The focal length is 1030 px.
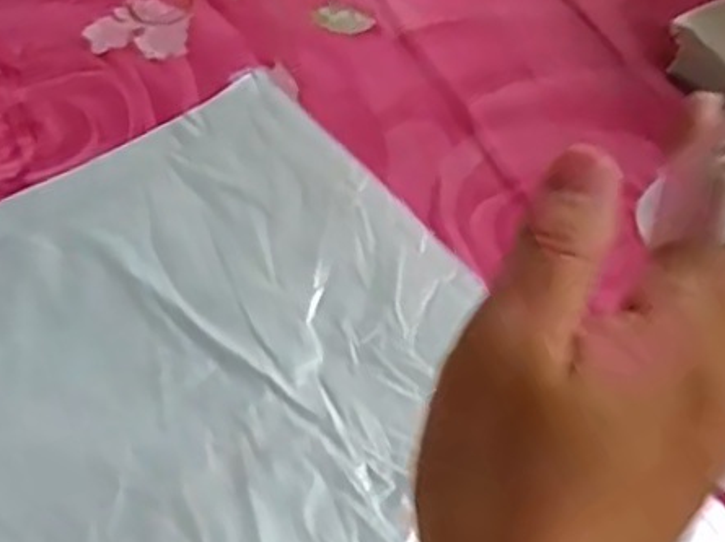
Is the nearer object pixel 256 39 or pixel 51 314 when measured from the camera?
pixel 51 314

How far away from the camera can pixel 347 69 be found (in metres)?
0.567

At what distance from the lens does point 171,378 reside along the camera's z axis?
0.439 m

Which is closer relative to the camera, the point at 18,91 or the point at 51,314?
the point at 51,314

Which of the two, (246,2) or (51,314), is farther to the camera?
(246,2)

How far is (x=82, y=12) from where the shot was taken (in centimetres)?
58.7

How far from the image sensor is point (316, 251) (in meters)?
0.489

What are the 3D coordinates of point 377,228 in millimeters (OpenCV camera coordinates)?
(7, -21, 506)

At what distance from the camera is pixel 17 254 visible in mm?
474

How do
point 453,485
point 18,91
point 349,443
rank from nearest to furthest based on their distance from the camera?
point 453,485, point 349,443, point 18,91

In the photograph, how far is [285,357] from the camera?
44.3 cm

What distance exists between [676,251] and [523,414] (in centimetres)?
5.2

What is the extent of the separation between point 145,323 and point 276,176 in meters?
0.105

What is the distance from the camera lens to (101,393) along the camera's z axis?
429mm

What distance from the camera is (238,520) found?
0.405 m

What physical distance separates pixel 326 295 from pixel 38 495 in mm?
154

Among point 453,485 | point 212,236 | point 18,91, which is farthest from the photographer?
point 18,91

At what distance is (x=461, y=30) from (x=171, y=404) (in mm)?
295

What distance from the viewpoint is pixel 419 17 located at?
1.966 ft

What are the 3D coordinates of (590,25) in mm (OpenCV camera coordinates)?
(135, -146, 614)

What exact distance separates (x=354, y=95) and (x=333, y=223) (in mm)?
94

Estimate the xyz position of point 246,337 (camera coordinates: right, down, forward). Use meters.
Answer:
(-0.052, 0.030, 0.455)

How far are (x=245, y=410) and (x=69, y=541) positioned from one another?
8.8 centimetres
